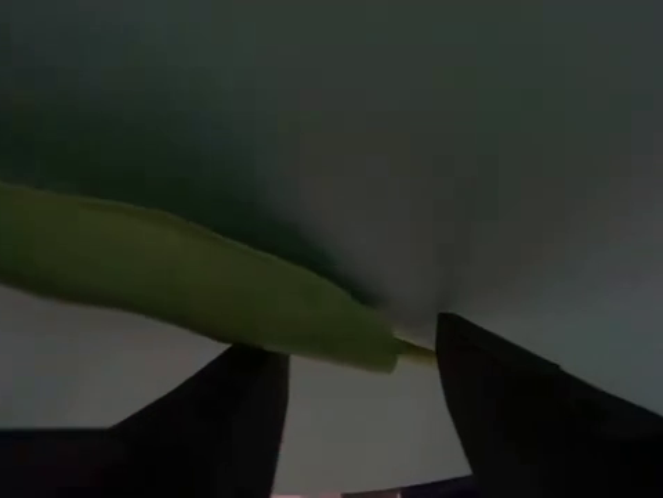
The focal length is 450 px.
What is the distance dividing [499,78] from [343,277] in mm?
52

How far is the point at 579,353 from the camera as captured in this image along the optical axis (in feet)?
0.46

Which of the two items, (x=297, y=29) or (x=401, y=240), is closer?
(x=297, y=29)

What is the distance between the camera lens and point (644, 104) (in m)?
0.08

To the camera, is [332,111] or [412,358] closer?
[332,111]

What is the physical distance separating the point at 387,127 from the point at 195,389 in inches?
2.02

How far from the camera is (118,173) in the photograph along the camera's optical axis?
76 millimetres

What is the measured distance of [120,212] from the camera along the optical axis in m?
0.07

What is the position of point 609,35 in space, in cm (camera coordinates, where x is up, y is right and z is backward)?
(3.2, 4.2, -6.7)

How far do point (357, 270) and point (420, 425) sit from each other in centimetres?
9.3

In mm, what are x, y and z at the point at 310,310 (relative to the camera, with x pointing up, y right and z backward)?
(-11, -4, -81)

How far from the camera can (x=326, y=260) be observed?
0.319ft

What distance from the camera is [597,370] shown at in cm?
15.2

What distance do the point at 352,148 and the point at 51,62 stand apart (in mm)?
46

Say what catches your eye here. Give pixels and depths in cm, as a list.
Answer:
- green leaf (130,270): 6.8 cm

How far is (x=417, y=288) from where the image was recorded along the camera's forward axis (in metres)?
0.11

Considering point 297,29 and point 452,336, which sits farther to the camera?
point 452,336

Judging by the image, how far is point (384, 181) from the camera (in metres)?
0.08
